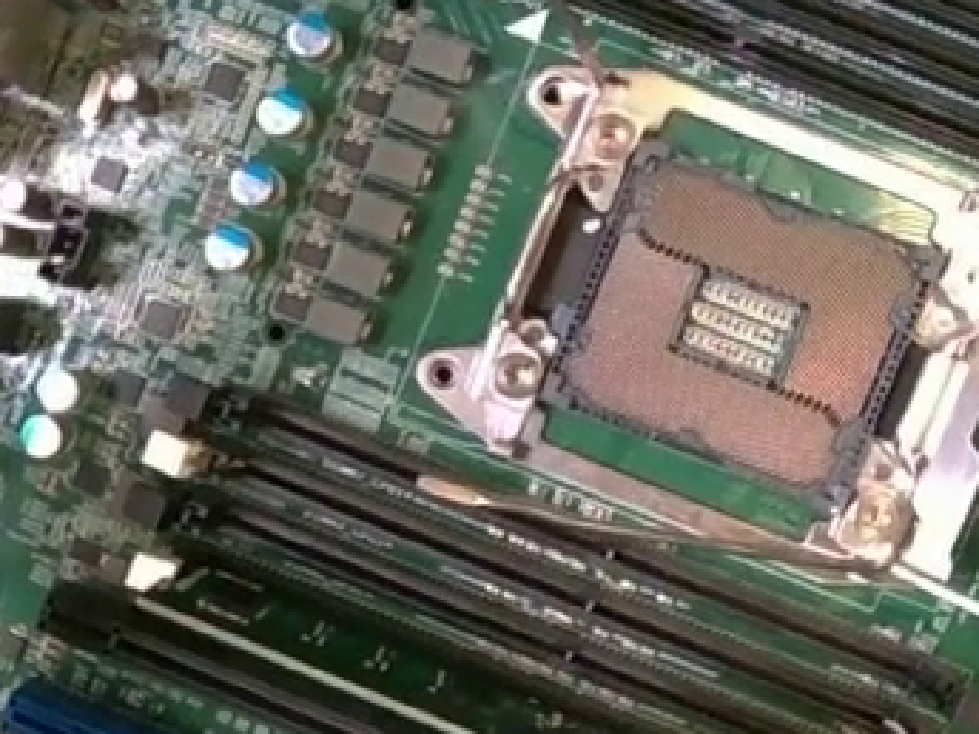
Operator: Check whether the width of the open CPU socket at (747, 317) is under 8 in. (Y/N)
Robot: Y
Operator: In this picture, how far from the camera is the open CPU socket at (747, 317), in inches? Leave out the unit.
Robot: 8.2
